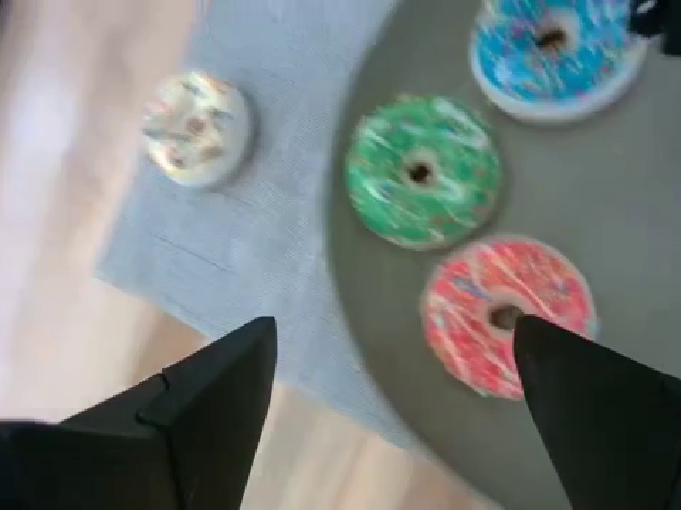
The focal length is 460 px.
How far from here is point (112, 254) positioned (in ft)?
0.756

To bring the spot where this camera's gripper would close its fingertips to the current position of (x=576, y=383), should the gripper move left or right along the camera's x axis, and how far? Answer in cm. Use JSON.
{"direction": "right", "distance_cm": 2.7}

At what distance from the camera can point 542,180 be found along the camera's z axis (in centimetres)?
14.5

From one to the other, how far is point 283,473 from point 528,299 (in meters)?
0.118

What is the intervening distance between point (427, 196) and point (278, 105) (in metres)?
0.089

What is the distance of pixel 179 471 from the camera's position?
62 millimetres

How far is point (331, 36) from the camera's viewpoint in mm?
189

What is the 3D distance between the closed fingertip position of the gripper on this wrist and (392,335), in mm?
39

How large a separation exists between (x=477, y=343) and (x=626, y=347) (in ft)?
0.142

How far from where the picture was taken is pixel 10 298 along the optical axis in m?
0.262

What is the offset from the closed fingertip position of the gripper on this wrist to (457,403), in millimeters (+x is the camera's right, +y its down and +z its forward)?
(22, 26, 32)

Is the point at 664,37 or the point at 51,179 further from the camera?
the point at 51,179

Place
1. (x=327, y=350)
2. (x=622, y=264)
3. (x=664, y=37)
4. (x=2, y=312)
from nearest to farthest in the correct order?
(x=664, y=37), (x=622, y=264), (x=327, y=350), (x=2, y=312)

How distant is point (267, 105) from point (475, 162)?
10.1 cm

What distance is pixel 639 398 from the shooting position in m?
0.064

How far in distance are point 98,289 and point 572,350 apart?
0.731 feet

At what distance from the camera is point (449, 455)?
0.133m

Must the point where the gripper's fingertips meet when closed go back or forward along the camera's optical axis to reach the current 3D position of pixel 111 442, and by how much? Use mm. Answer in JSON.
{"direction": "back", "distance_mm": 59}

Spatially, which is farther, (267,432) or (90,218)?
(90,218)

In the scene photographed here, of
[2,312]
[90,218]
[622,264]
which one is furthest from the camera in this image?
[2,312]

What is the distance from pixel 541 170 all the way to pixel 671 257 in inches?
1.78

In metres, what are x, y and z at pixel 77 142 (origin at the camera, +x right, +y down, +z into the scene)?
(-0.140, -0.060, 0.249)

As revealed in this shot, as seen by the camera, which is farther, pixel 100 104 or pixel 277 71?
pixel 100 104

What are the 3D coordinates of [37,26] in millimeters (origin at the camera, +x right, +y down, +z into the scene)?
(-176, -133, 272)

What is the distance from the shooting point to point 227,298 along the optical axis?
0.654 ft

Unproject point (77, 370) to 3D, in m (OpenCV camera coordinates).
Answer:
(-0.133, 0.059, 0.235)

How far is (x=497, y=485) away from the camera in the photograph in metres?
0.128
